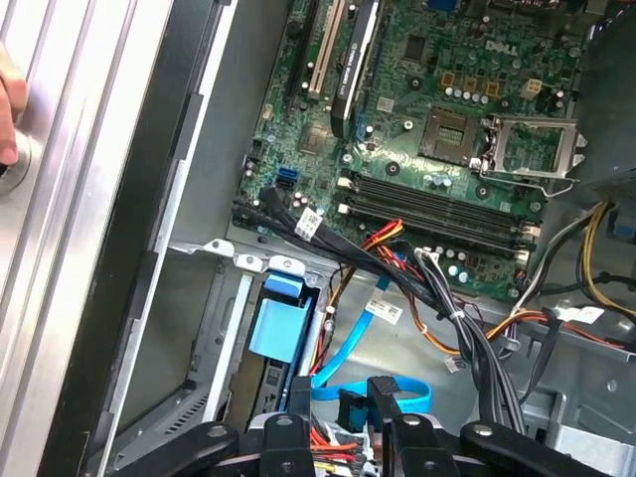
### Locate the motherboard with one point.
(436, 120)

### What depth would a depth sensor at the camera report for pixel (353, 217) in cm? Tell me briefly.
Pixel (353, 217) has a depth from the camera of 32.3 centimetres.

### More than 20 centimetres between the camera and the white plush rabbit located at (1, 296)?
I'd need a view that shows the white plush rabbit, and this one doesn't.

